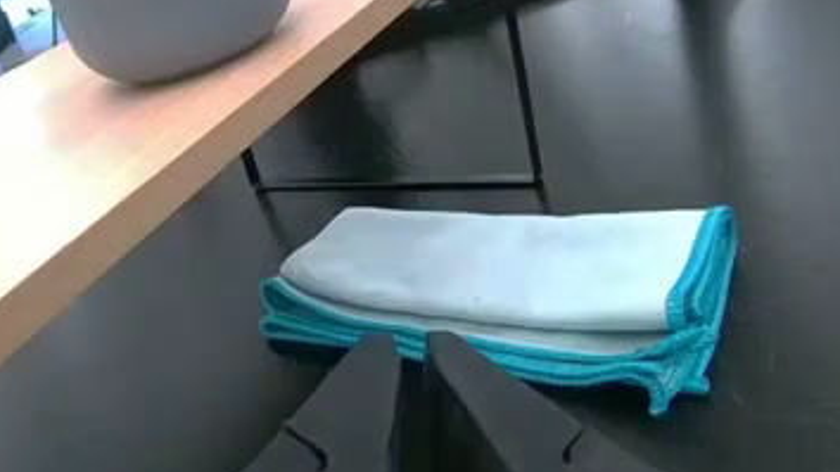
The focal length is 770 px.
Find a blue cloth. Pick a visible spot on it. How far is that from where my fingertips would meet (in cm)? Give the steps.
Where the fingertips would meet: at (412, 372), depth ≈ 11.0 cm
Blue cloth: at (584, 297), depth ≈ 29.9 cm
Ahead = object depth − fingertip depth = 29.9 − 11.0 = 18.9 cm
Right of the fingertips ≈ 8.5 cm
Down from the fingertips ≈ 0.4 cm
Straight-line distance = √(ahead² + right² + down²) = √(18.9² + 8.5² + 0.4²) = 20.7 cm
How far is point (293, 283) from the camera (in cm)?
38.1
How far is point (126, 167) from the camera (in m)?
0.203
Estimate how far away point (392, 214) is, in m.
0.419
